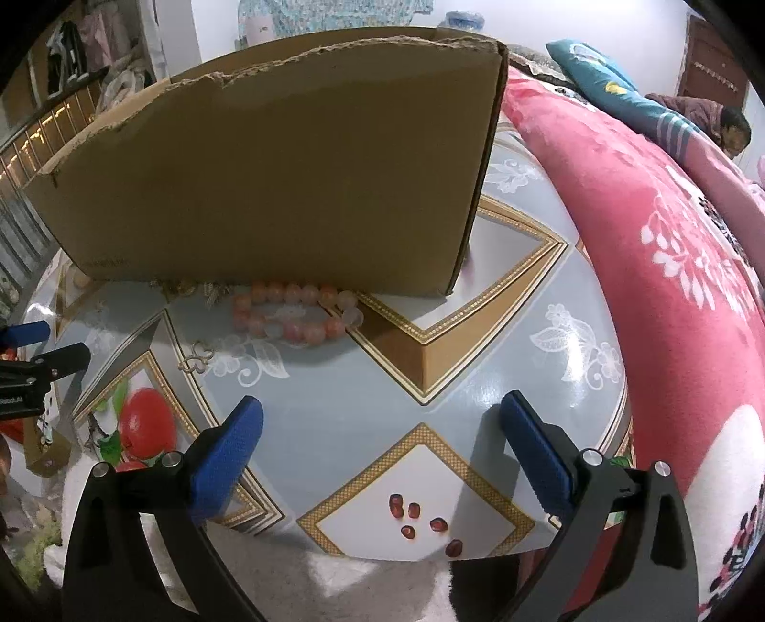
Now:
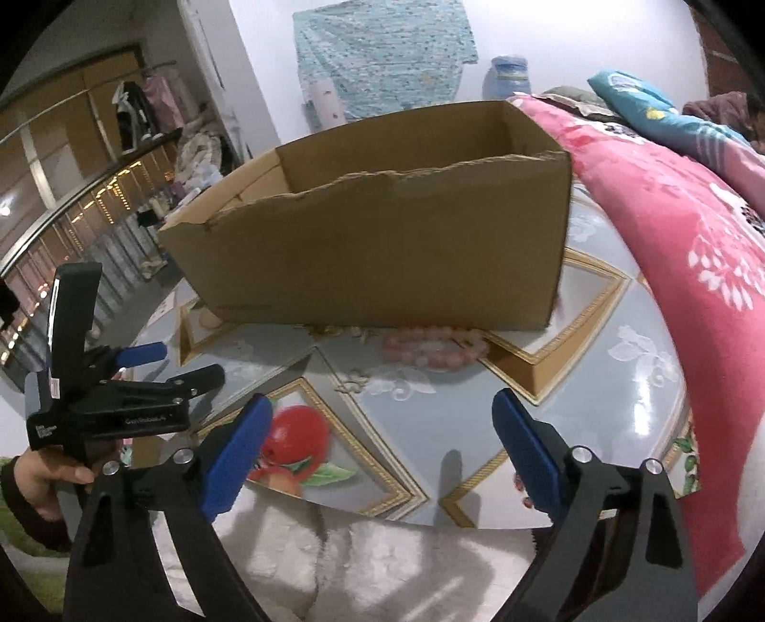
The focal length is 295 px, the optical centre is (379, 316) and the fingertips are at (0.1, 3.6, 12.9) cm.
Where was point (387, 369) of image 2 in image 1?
[235, 341]
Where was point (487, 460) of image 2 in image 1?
[358, 473]
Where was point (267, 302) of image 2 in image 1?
[118, 257]
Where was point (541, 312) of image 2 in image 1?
[442, 273]
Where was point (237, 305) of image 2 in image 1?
[98, 260]
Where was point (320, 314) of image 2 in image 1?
[170, 269]
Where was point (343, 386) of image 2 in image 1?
[186, 363]
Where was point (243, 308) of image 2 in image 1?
[103, 264]
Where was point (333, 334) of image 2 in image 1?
[185, 293]
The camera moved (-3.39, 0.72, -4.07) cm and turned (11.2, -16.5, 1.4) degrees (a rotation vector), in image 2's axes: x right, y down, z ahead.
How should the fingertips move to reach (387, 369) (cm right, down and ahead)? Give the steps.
Same point in image 1: (235, 341)
Lens distortion: too large to triangulate
Depth ~ 17.9 cm
Right of the camera = (x - centre x) * depth / focal length = (387 - 379) * 17.9 / 295 = 0.5 cm
Down from the camera = (y - centre y) * depth / focal length = (369 - 316) * 17.9 / 295 = 3.2 cm
From the fingertips = (right, down, depth) - fingertips = (0.5, 3.2, 17.9) - (0.1, 3.6, 12.9) = (0.4, -0.4, 5.0) cm
Would closing now pinch that exact spot? no
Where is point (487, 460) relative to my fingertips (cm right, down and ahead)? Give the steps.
Same point in image 1: (358, 473)
Lens distortion: large, but it has little effect on this depth
Without the rotation = (358, 473) rotated by (-11.2, 16.5, -1.4) degrees = (453, 562)
Disparity in y = 562 - 460 = 102 px
Pixels from centre = 562 - 316 = 246 px
Depth = (focal length * move down - pixels from centre * move ahead) / disparity = (295 * 0.72 - 246 * (-4.07)) / 102 = (212.4 - (-1001.22)) / 102 = 1213.62 / 102 = 11.9 cm
Right of the camera ~ 5.1 cm
Down from the camera ~ 6.8 cm
From the fingertips = (right, down, depth) - fingertips = (5.1, 6.8, 11.9) - (0.1, 3.6, 12.9) = (5.0, 3.2, -1.0) cm
Would closing now pinch that exact spot? no
